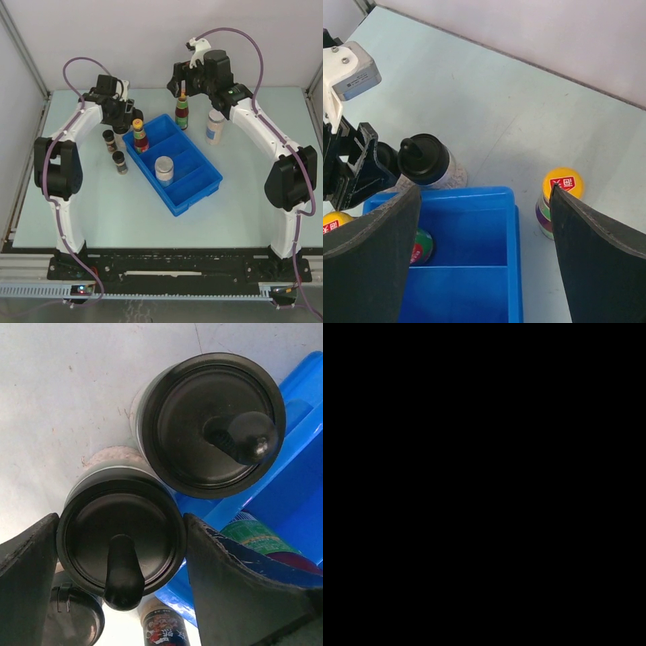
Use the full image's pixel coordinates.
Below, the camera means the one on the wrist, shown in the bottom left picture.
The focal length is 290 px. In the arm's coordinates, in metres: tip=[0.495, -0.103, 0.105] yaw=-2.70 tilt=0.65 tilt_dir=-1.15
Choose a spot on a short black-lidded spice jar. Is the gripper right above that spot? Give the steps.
Short black-lidded spice jar: pixel (120, 551)
Spot straight below the gripper: (120, 519)
Offset right in the picture ≈ -0.001 m
Offset up in the picture ≈ -0.002 m
Picture right, in the arm's axes = (cos(yaw), sin(yaw)) = (cos(-2.70), sin(-2.70)) = (-0.904, -0.427)
Picture up, in the arm's axes = (-sin(yaw), cos(yaw)) = (0.427, -0.904)
Move = offset right × picture right + offset up × picture up = -0.001 × (-0.904, -0.427) + (-0.002) × (0.427, -0.904) = (0.000, 0.002) m
Target = tip + move = (0.495, -0.103) + (0.000, 0.002) = (0.495, -0.101) m
Length of the move = √(0.000² + 0.002²) = 0.002 m
Lined up (within 0.02 m)? 0.002 < 0.02, so yes
